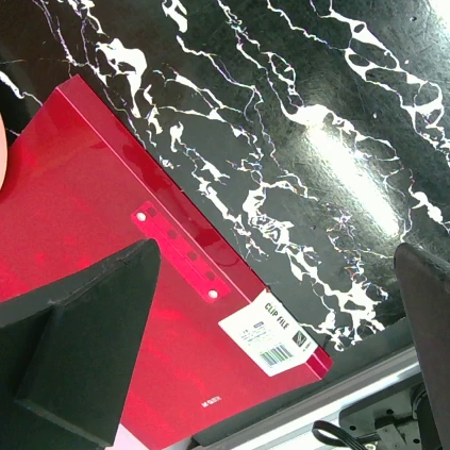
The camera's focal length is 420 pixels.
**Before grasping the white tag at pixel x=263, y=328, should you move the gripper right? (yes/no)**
no

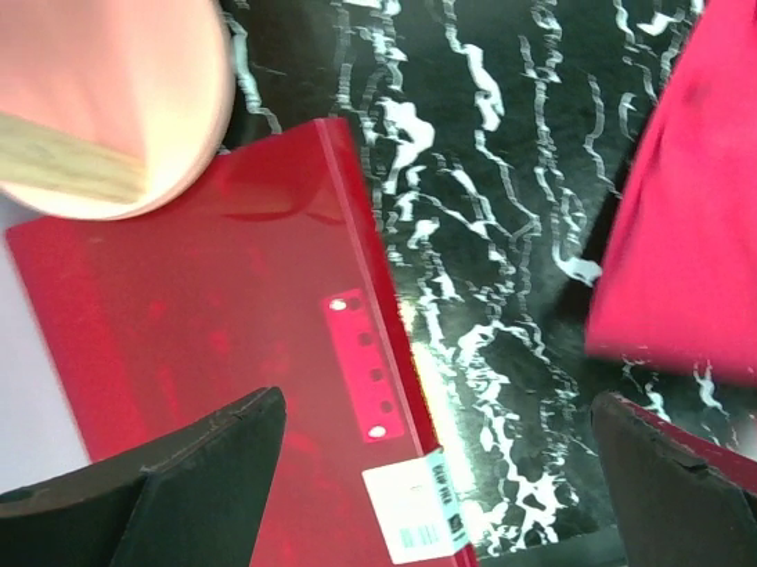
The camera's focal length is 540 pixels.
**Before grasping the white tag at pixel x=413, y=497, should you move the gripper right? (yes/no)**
no

